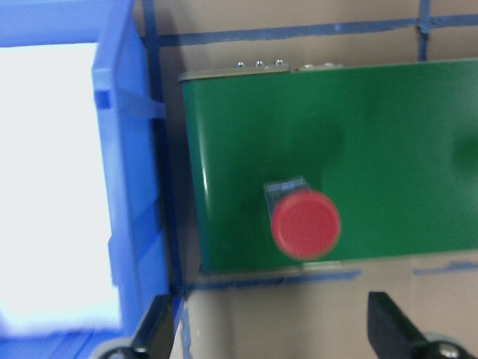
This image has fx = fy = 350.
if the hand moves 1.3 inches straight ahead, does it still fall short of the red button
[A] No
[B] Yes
[B]
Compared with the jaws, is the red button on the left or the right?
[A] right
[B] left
[A]
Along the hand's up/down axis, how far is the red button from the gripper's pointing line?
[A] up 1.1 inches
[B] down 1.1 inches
[A]
